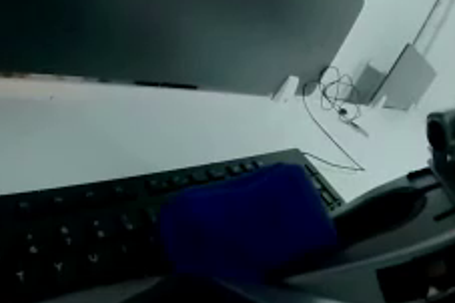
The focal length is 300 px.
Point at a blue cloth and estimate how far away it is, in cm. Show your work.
Pixel: (247, 227)
Endpoints: (167, 251), (324, 207)
Apparent span = sqrt((324 - 167)**2 + (251 - 207)**2) = 163 px
Actual span ~ 8.6 cm
Depth = focal length * actual span / apparent span = 300 * 8.6 / 163 = 15.8 cm
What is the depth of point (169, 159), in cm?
29.6
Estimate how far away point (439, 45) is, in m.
1.189
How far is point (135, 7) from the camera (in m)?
0.310
